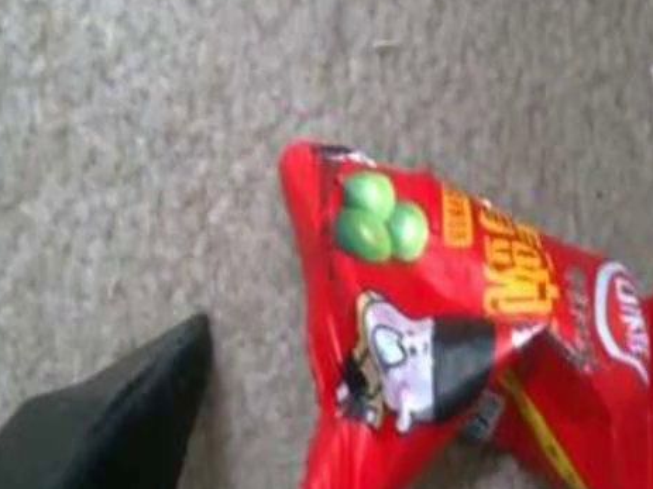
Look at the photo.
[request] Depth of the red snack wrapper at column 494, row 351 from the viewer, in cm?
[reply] Approx. 9.8 centimeters.
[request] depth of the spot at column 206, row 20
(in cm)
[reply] Approx. 13.8 centimeters.
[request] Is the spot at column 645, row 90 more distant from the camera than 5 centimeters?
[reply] Yes.
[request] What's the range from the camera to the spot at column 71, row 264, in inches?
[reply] Approx. 5.2 inches.
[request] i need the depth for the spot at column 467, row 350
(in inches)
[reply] Approx. 3.9 inches.
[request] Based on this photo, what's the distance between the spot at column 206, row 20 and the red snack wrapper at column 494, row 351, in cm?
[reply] Approx. 7.5 centimeters.
